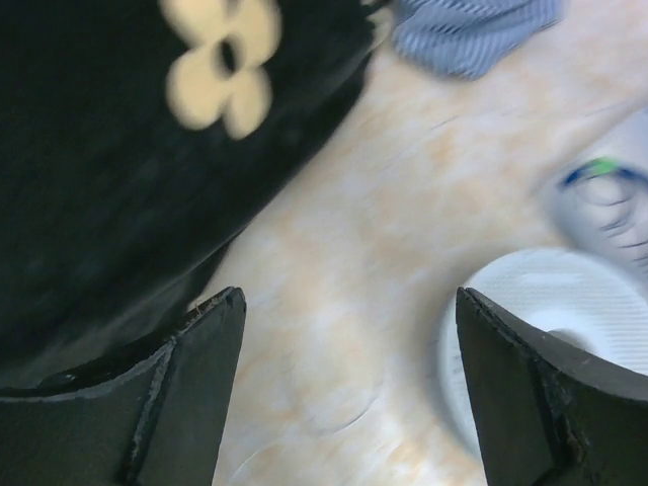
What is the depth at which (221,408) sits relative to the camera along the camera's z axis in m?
0.12

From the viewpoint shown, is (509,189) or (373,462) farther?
(509,189)

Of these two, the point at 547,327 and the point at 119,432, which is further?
the point at 547,327

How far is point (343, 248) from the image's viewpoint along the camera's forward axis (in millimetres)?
453

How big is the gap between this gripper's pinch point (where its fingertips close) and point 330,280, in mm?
294

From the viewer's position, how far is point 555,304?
358mm

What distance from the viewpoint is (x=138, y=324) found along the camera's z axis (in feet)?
0.96

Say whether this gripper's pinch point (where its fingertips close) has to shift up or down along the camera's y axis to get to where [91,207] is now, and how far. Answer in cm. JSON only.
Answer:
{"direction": "up", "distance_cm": 4.0}

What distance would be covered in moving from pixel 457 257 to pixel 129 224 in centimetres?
31.0

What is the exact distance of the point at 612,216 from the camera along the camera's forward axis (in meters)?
0.45

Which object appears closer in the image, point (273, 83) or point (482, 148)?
point (273, 83)

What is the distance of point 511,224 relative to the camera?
45.5 cm

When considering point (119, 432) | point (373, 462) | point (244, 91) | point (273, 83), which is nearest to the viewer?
point (119, 432)

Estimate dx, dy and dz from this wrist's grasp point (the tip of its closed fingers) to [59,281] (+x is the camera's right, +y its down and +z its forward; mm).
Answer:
(-153, 2, 98)

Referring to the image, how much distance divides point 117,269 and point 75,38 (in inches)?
5.15

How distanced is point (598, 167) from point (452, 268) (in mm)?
205

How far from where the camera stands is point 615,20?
1.798 ft

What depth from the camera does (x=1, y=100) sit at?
0.23 m

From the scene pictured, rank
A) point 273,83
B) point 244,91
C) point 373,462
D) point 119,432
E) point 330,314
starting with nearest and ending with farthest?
point 119,432
point 244,91
point 273,83
point 373,462
point 330,314

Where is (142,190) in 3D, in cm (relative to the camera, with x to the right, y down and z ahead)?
(-11.1, -3.2, 27.3)

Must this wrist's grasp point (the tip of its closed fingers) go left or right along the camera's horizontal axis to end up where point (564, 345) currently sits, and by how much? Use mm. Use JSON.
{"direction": "right", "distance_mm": 44}

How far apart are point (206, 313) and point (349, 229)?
13.77 inches

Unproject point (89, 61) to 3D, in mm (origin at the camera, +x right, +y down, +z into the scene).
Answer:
(-130, -101, 249)

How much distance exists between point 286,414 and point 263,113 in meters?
0.26

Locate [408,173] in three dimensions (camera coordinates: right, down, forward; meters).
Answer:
(0.094, -0.077, 0.481)

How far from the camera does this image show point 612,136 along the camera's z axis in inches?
19.02

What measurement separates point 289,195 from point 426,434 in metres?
0.27
